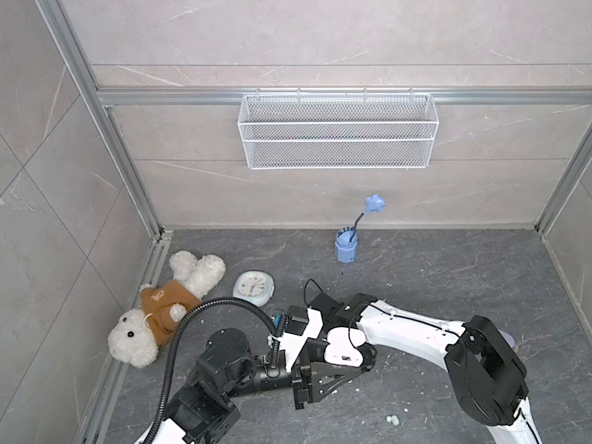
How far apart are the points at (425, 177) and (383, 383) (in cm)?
56.8
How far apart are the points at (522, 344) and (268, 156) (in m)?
0.768
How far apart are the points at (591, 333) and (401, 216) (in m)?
0.601
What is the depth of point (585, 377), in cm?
93.6
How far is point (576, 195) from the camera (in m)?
1.130
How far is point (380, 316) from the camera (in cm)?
66.2
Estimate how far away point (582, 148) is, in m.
1.041
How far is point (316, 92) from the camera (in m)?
0.911
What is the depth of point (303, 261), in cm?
115.1
